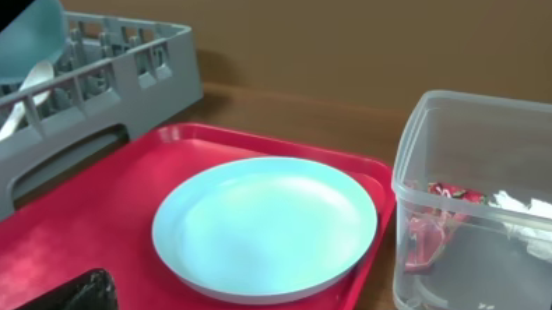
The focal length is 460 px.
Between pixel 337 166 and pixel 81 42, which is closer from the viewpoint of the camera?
pixel 337 166

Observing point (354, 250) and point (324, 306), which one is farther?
point (354, 250)

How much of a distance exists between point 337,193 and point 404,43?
10.06 inches

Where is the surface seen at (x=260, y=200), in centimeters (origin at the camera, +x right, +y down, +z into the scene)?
(-1.3, 4.2, 43.5)

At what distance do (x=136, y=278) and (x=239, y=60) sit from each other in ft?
1.340

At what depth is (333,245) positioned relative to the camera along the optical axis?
0.376 m

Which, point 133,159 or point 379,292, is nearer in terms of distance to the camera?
point 379,292

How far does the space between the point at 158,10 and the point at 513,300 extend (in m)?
0.632

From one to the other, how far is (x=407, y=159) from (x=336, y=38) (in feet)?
1.150

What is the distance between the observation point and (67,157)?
0.490 metres

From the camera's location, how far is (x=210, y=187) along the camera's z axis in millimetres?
445

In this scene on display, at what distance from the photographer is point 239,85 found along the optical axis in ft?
2.339

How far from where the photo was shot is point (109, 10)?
2.474ft

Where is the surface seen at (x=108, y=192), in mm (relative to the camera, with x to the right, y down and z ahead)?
(-158, 35, 461)

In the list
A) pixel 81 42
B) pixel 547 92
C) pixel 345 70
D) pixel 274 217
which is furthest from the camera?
pixel 81 42

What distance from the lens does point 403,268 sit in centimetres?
32.0

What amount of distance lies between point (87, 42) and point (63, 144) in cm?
30.2

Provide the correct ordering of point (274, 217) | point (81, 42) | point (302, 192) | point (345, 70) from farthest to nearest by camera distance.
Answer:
point (81, 42)
point (345, 70)
point (302, 192)
point (274, 217)

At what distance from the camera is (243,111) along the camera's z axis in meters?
0.628

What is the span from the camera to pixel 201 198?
435 mm

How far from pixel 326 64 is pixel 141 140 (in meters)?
0.267

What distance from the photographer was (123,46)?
0.702m

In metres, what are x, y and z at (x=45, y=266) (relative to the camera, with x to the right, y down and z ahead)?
(-0.175, 0.085, 0.378)
